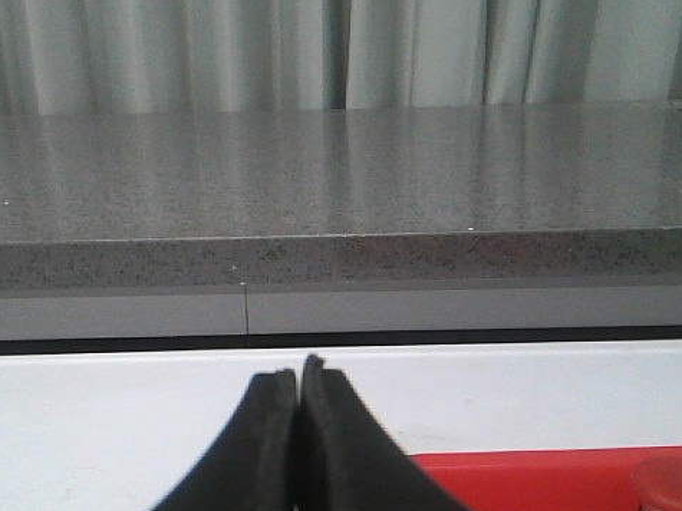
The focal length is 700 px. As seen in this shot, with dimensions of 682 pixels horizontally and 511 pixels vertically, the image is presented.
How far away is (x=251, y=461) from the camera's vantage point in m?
0.088

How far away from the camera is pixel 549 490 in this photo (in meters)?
0.388

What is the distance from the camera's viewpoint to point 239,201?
2.118 feet

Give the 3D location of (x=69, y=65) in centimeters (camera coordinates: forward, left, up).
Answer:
(113.1, 44.4, 31.1)

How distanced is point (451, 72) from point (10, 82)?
0.741 metres

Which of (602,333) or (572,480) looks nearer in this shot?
(572,480)

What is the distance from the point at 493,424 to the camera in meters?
0.480

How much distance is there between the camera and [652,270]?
0.566m

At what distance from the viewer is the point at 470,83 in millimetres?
1212

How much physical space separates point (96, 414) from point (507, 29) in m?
0.968

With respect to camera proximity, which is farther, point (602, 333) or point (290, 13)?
point (290, 13)

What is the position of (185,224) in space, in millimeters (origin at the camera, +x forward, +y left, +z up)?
(576, 128, 26)

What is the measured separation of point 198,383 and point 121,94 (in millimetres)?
769

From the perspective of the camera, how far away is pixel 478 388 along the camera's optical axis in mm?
522

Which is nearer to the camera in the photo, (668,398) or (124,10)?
(668,398)

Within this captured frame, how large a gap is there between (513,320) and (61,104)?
2.861ft

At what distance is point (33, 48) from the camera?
3.597 ft

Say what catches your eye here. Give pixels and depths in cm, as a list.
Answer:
- red tray (524, 481): 38.7 cm
